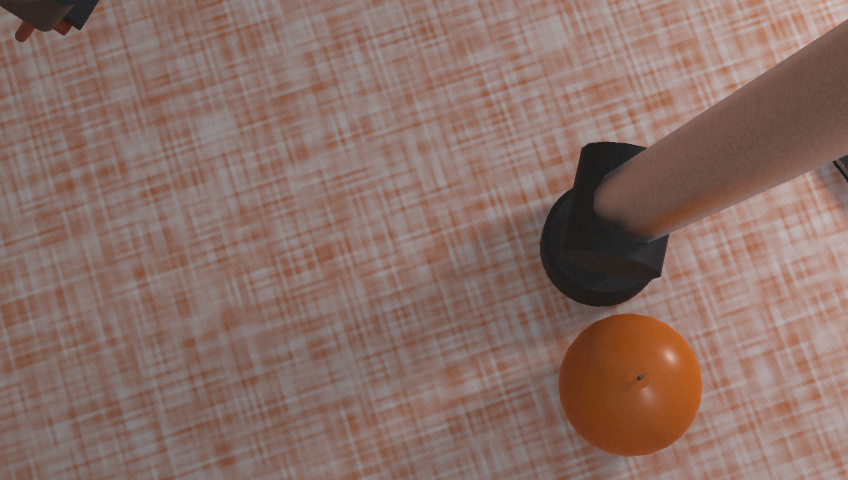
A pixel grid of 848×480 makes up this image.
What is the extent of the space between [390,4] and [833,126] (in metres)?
0.457

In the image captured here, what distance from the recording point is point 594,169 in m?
0.735

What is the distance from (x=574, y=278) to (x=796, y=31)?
229 millimetres

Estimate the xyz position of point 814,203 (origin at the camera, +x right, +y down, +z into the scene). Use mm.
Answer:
(247, -23, 859)

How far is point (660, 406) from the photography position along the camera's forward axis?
0.762 m

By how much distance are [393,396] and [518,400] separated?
0.077 metres

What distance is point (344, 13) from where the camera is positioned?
88.9cm

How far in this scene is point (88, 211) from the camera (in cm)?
86.4

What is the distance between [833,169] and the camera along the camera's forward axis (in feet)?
2.833

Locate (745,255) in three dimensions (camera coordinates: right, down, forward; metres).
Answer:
(0.202, 0.010, 0.853)

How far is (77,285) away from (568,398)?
12.44 inches

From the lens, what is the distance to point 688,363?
775mm

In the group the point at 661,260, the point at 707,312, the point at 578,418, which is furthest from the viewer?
the point at 707,312

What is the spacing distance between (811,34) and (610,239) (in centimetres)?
26.0

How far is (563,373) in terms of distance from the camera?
2.596 feet

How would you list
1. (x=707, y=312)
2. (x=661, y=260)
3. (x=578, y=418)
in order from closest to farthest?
(x=661, y=260), (x=578, y=418), (x=707, y=312)

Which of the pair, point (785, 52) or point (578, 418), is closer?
point (578, 418)

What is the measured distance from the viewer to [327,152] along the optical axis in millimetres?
870

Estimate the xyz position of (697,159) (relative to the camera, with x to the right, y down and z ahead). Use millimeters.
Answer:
(118, -35, 586)

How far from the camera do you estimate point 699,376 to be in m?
0.784

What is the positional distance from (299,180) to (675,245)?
24.2 cm

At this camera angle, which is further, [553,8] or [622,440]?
[553,8]
